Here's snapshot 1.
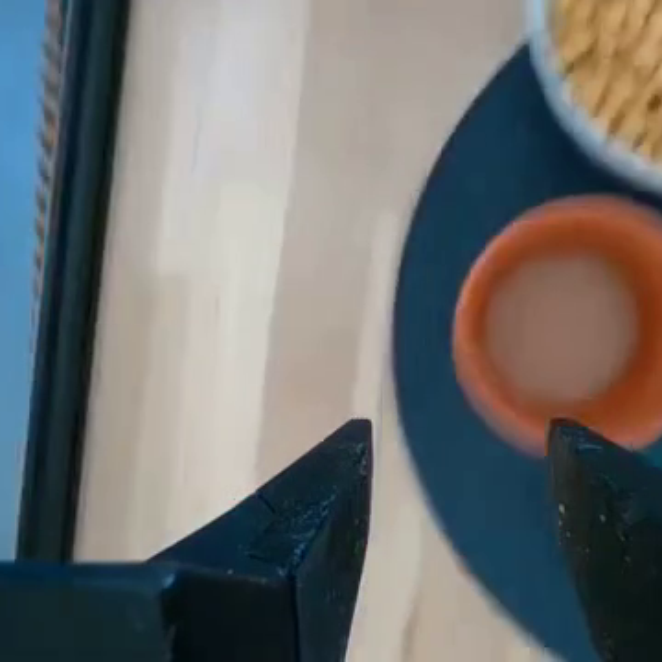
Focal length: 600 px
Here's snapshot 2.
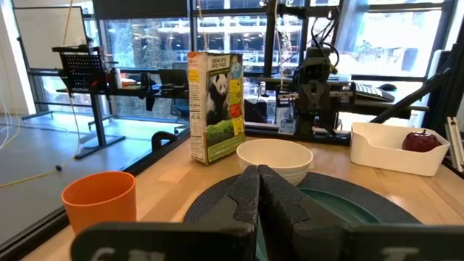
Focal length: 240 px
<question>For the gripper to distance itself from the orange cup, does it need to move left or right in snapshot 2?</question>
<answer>right</answer>
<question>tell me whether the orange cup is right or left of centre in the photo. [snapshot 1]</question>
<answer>right</answer>
